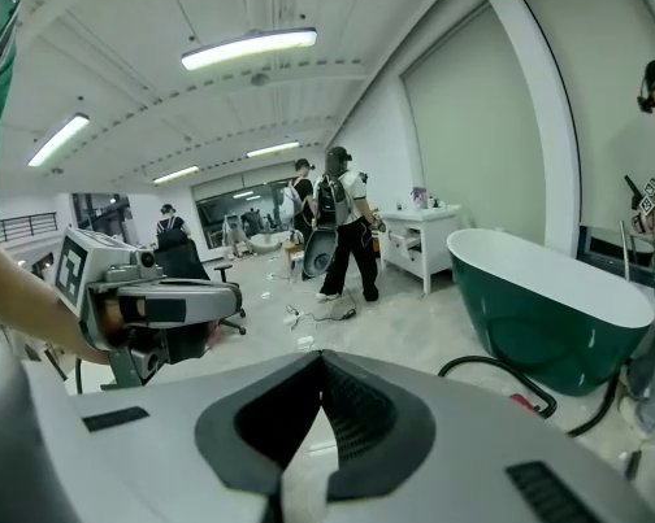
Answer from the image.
Relative to the camera, pixel x=225, y=349 sits at a depth of one hundred fifty-seven centimetres.
The z-distance from the camera to pixel x=208, y=178 is four hundred five centimetres.
In this photo, of pixel x=273, y=242 and pixel x=277, y=271, the more distant one is pixel x=273, y=242.
Taking depth into account, pixel x=170, y=357 and pixel x=277, y=271 are three hundred forty-three centimetres apart.
The camera sees pixel x=246, y=266 at a depth of four hundred thirty centimetres.
